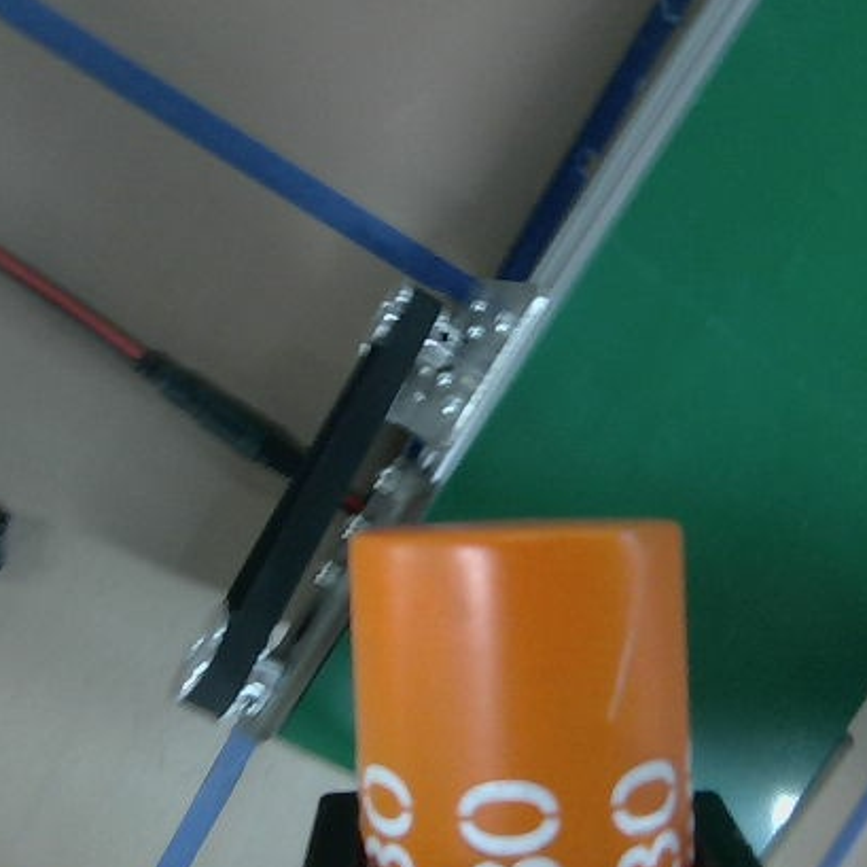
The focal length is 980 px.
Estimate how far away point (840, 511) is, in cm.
27.5
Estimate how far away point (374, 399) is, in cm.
26.2
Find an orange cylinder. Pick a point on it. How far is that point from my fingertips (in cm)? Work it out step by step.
Where the fingertips would meet: at (516, 848), depth: about 16.0 cm
Orange cylinder: at (518, 747), depth: about 12.0 cm
Forward = object depth - fingertip depth = 12.0 - 16.0 = -4.0 cm
Right of the fingertips: about -0.3 cm
Down from the fingertips: about -2.7 cm
Total distance = sqrt(forward^2 + right^2 + down^2) = sqrt((-4.0)^2 + (-0.3)^2 + (-2.7)^2) = 4.8 cm
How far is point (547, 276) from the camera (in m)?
0.252
